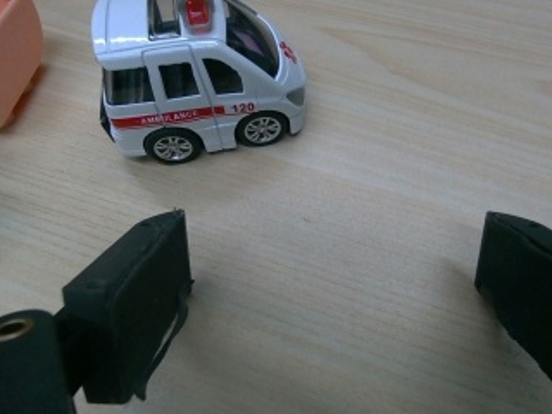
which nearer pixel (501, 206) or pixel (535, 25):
pixel (501, 206)
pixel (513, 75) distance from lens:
14 centimeters
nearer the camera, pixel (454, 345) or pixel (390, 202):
pixel (454, 345)
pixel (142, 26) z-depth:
10 centimeters
